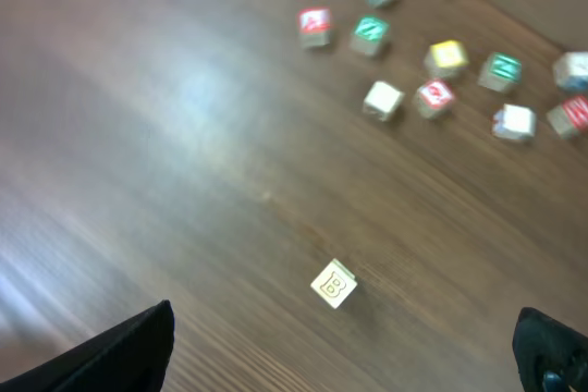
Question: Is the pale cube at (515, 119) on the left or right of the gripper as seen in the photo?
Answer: Right.

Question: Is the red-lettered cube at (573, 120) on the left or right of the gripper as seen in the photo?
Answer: Right.

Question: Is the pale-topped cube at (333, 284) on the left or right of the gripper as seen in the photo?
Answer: Left.

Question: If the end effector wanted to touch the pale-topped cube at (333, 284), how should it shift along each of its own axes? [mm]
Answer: 13 mm left, then 176 mm down, then 236 mm forward.

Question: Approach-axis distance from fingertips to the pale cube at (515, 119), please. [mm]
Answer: Roughly 335 mm.

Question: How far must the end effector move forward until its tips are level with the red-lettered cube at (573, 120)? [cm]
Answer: Roughly 34.0 cm.

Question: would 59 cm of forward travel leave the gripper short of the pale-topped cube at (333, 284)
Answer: No.

